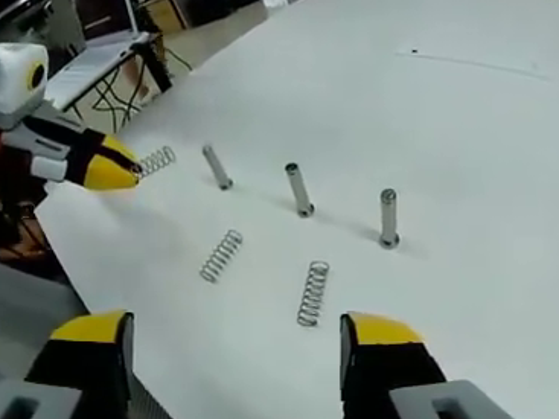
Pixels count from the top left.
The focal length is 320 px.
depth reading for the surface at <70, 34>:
3.937 m.
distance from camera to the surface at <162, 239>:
0.342 m.
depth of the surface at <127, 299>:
0.296 m.
